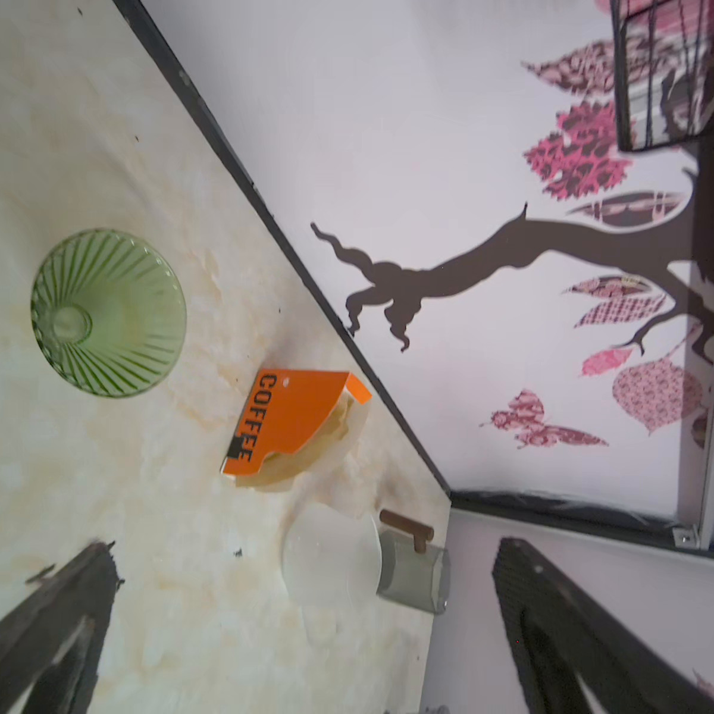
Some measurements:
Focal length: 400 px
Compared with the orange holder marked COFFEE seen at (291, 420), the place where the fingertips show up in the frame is lower.
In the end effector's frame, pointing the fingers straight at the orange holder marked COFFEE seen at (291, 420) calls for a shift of 7 millimetres left and 147 millimetres down.
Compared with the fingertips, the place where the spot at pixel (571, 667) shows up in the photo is lower.
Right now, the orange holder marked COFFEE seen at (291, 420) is 287 millimetres from the gripper tips.
